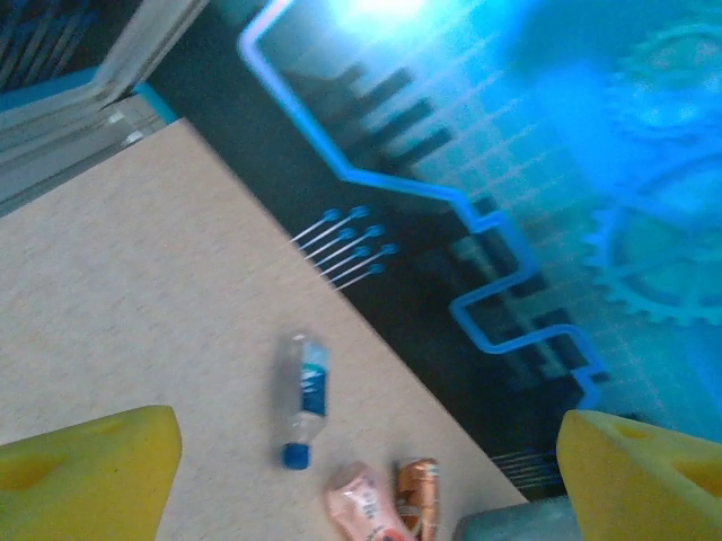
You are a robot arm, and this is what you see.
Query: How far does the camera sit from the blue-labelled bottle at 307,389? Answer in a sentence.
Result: The camera is separated from the blue-labelled bottle at 307,389 by 20.3 inches.
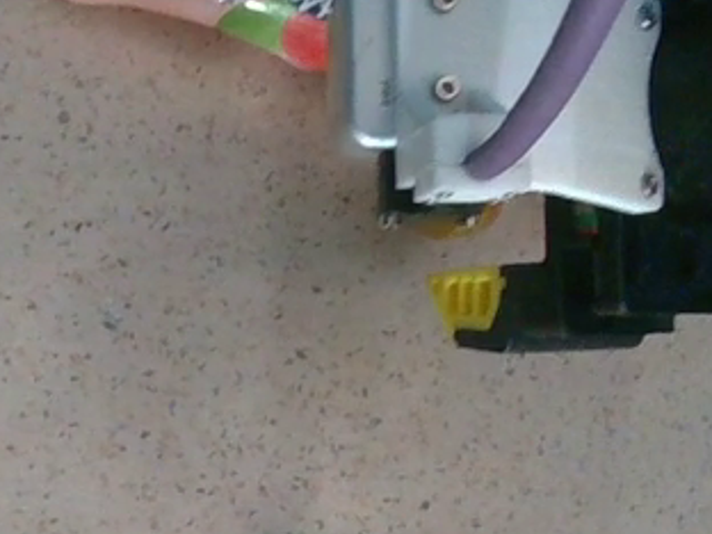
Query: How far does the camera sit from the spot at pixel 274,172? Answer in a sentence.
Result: The camera is separated from the spot at pixel 274,172 by 13.4 inches.
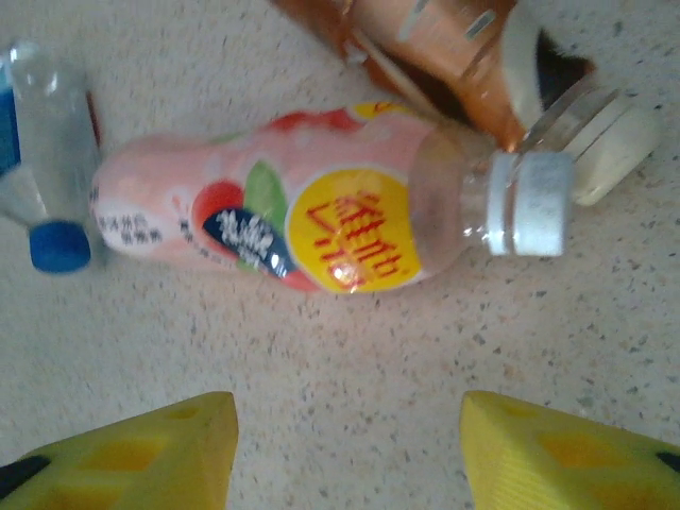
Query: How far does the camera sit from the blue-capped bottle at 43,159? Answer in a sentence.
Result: The camera is separated from the blue-capped bottle at 43,159 by 9.7 inches.
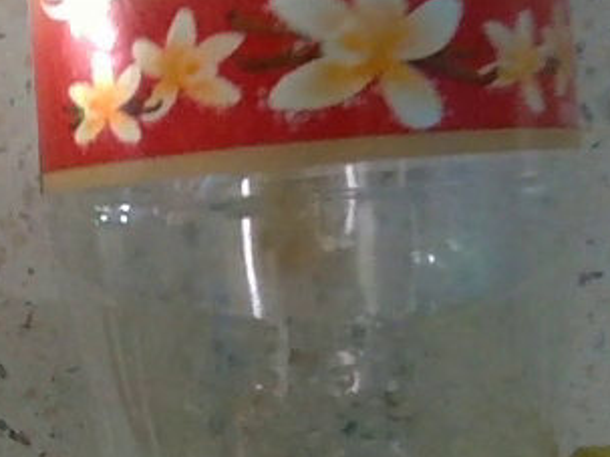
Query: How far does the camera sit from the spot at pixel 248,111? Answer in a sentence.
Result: The camera is separated from the spot at pixel 248,111 by 2.6 inches.
